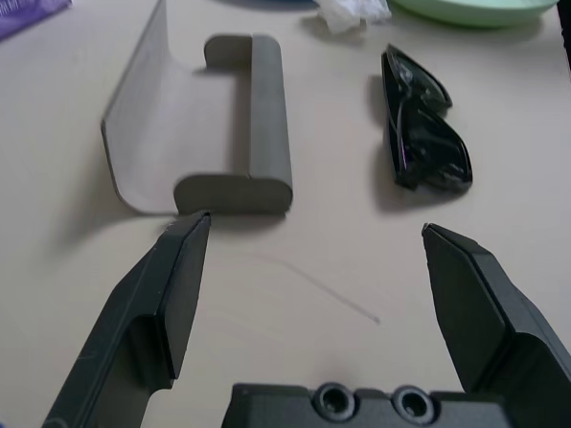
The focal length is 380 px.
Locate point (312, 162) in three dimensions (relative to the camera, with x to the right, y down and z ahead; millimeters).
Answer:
(17, -32, 234)

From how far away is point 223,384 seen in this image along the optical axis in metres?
0.147

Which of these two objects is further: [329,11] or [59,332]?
[329,11]

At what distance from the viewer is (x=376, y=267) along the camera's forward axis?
18.6cm

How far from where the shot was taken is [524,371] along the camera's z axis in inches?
3.10

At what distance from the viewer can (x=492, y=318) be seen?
0.274 ft

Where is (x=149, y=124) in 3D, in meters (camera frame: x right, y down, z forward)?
(-0.086, -0.056, 0.237)

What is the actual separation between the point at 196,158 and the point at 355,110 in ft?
0.399

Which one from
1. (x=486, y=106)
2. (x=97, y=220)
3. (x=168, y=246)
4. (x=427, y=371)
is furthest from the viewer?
(x=486, y=106)

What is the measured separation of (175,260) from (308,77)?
0.245 meters

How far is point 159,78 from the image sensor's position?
0.853ft

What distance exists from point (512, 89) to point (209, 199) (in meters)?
0.268

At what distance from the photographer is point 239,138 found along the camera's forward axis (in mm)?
242

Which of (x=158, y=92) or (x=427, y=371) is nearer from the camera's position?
(x=427, y=371)

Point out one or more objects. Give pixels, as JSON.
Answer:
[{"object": "grey glasses case", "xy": [216, 123]}]

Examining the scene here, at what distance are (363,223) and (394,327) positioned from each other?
5.9 centimetres

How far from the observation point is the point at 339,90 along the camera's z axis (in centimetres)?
29.0

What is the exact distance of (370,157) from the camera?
24.0 cm
